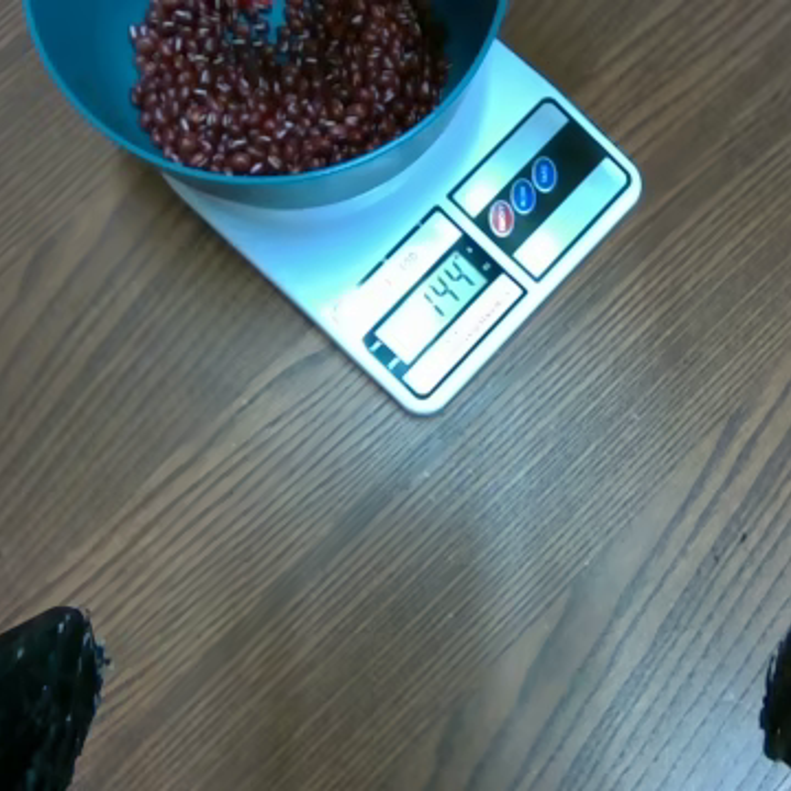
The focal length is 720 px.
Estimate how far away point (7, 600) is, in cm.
30.7
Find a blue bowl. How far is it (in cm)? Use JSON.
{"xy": [95, 53], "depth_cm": 26.6}
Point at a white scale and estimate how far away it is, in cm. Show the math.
Pixel: (422, 264)
Edges: (297, 304), (524, 64)
Span in the image = √((524 - 297)² + (304 - 64)²) = 330 px
Physical span ≈ 15.0 cm
Distance from the camera = focal length · physical span / span in the image = 720 · 15.0 / 330 = 32.7 cm
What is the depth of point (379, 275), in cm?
31.0
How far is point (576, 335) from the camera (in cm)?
32.9
